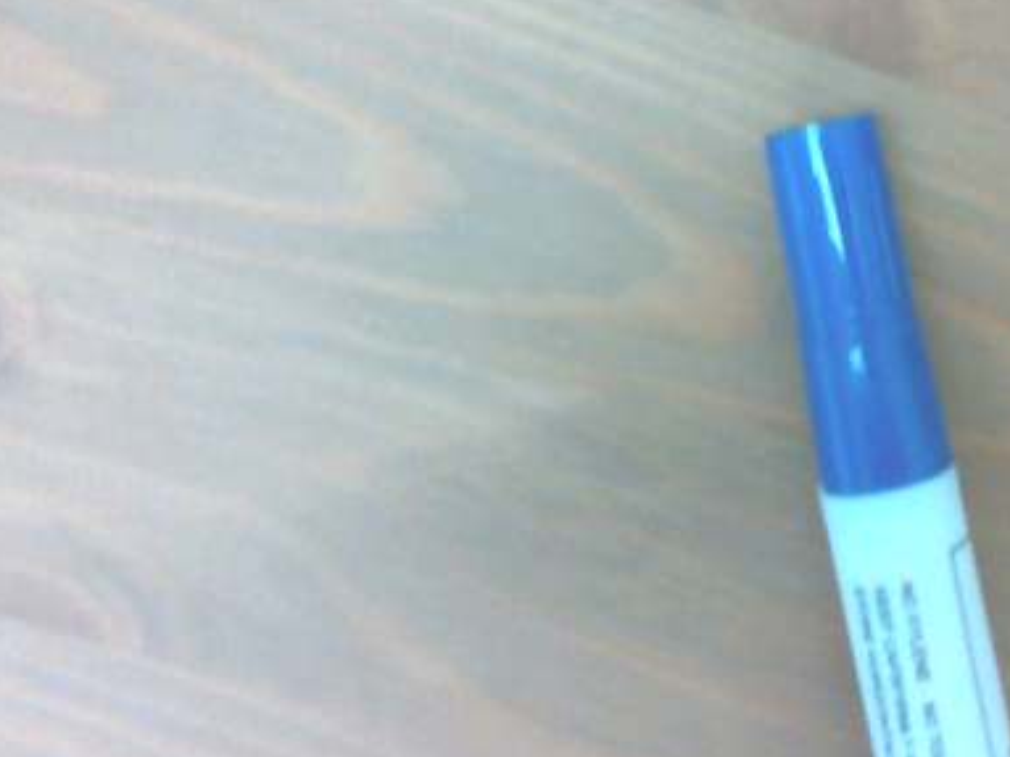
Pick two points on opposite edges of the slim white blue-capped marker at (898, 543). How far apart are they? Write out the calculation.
Actual size ≈ 1.5 cm
Edges: (835, 557), (966, 530)
Apparent size = √((966 - 835)² + (557 - 530)²) = 134 px
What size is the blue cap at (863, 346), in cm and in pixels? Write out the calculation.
Actual size ≈ 4.1 cm
Edges: (824, 121), (889, 490)
Apparent size = √((889 - 824)² + (490 - 121)²) = 375 px
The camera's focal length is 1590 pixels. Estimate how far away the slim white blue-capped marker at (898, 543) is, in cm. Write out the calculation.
Distance from the camera = focal length · actual size / apparent size = 1590 · 1.5 / 134 = 17.8 cm
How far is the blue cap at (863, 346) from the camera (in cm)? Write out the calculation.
Distance from the camera = focal length · actual size / apparent size = 1590 · 4.1 / 375 = 17.4 cm
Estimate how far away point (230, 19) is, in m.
0.181
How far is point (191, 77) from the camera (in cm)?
18.2
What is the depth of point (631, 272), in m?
0.186
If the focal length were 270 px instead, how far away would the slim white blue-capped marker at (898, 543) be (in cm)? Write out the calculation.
Distance from the camera = focal length · actual size / apparent size = 270 · 1.5 / 134 = 3.0 cm
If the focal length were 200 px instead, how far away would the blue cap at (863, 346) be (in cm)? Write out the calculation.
Distance from the camera = focal length · actual size / apparent size = 200 · 4.1 / 375 = 2.2 cm
